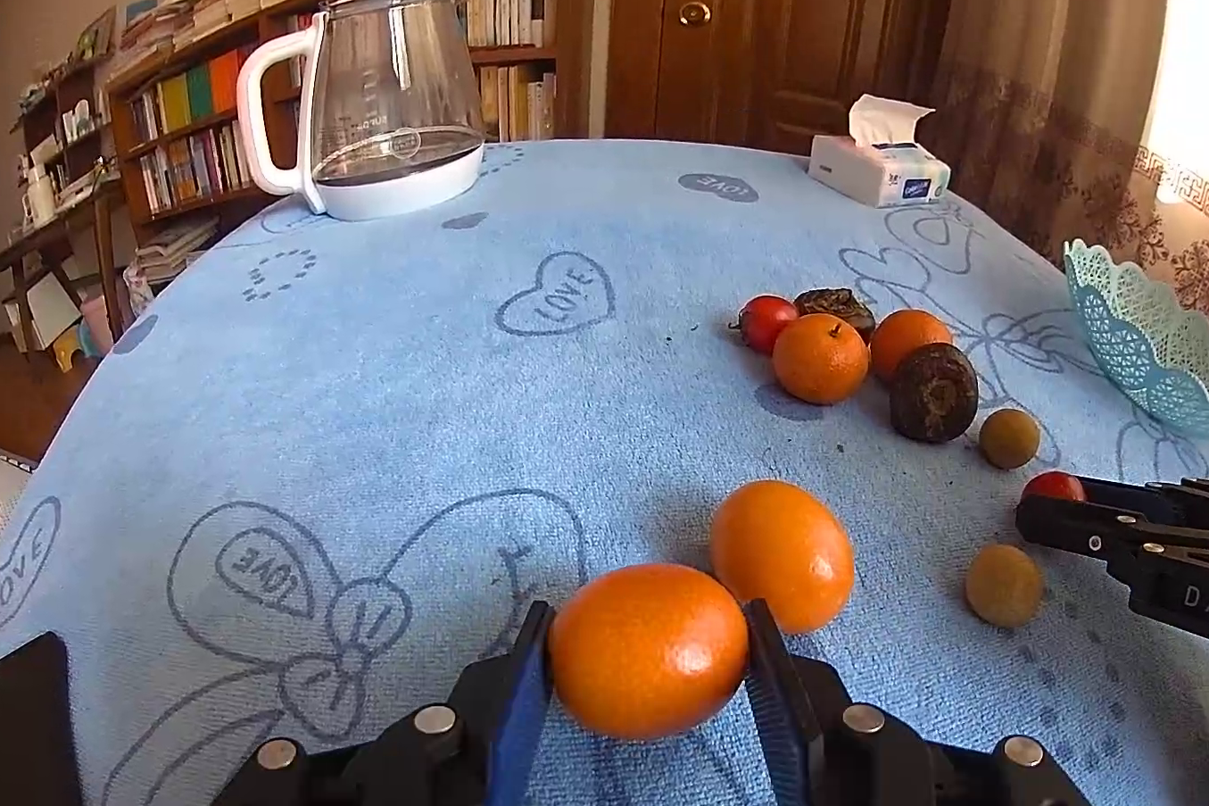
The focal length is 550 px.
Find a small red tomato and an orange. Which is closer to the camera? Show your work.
Small red tomato: pixel (765, 318), depth: about 23.5 cm
Orange: pixel (646, 643), depth: about 9.8 cm
Comparison: 9.8 < 23.5
Closer to the camera: orange
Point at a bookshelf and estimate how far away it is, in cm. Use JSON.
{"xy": [567, 55], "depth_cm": 93.7}
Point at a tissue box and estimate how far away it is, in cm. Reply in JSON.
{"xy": [889, 172], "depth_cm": 40.7}
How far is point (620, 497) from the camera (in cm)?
18.1
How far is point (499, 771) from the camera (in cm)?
7.0
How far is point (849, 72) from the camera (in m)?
1.033
